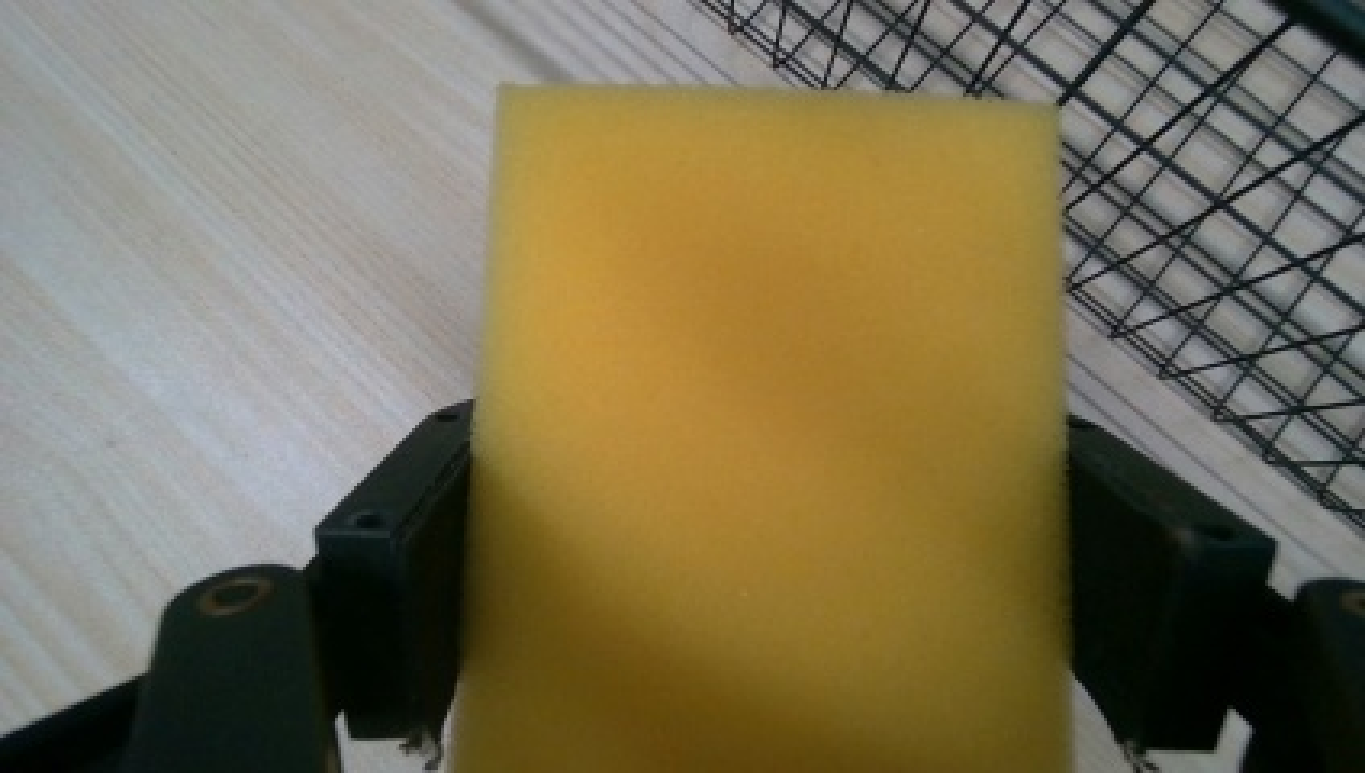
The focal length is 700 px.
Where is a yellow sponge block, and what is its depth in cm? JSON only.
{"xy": [774, 436], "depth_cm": 7.5}
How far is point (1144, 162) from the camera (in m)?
0.154
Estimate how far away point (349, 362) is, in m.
0.149
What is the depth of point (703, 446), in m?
0.075
